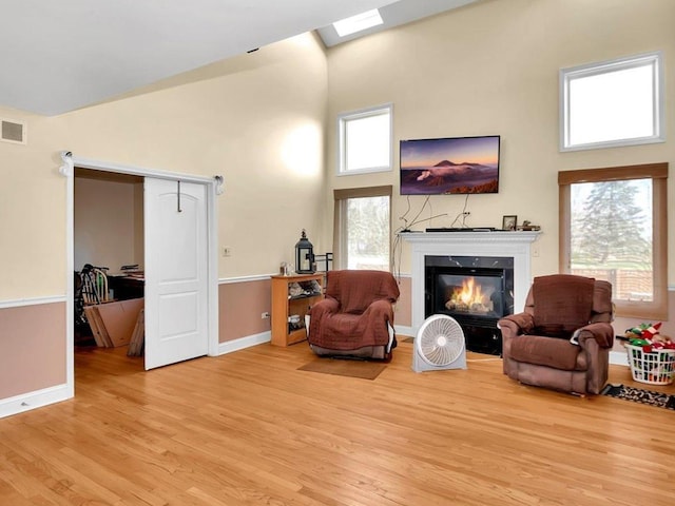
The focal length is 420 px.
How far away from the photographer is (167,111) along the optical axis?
4.26 meters

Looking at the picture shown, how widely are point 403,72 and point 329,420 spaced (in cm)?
476

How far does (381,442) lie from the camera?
2678mm

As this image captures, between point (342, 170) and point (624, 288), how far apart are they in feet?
12.9

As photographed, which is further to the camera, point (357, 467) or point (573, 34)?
point (573, 34)

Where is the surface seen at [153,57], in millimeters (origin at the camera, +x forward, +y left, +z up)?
(2180, 960, 1021)

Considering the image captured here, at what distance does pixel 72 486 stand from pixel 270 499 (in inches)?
41.9

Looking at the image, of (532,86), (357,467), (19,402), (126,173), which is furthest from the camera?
(532,86)

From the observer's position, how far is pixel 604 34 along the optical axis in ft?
14.7

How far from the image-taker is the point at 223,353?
191 inches

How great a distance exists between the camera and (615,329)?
14.5ft

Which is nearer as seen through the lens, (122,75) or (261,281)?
(122,75)

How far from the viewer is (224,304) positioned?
4.91 m

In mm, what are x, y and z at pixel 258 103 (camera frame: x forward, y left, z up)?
(5328, 1002, 1904)

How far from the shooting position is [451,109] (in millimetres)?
5449

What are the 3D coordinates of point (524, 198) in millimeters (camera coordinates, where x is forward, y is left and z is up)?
(4941, -2215, 643)

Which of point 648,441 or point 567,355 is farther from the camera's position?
point 567,355

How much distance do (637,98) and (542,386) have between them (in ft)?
10.5

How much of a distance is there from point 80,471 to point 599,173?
5166mm

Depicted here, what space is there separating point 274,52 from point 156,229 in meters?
2.93

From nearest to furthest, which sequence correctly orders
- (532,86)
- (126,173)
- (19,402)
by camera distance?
1. (19,402)
2. (126,173)
3. (532,86)

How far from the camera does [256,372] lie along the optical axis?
4.16 meters

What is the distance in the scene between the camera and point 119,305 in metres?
5.50
